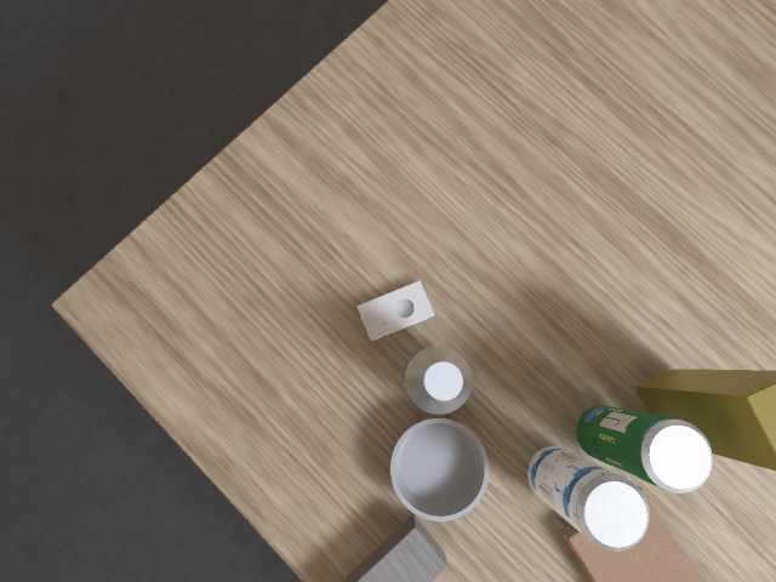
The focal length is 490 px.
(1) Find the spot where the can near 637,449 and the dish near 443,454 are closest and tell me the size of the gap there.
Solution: 9.6 cm
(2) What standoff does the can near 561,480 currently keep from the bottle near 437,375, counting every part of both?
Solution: 9.7 cm
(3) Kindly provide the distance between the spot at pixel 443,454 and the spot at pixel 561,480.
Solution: 12.0 cm
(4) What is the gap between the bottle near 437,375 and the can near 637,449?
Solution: 12.4 cm
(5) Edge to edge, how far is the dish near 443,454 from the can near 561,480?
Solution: 4.4 cm
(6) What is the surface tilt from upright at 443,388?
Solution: 90 degrees
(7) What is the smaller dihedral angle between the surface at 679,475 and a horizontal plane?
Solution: 0 degrees
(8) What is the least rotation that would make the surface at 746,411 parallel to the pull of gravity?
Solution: 1 degree
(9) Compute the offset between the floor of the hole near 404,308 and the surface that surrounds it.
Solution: 0.7 cm
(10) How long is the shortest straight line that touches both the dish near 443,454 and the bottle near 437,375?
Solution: 0.8 cm
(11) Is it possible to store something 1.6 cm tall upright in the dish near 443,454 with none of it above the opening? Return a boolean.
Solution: true
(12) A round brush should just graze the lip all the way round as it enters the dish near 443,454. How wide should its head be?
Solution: 8.3 cm
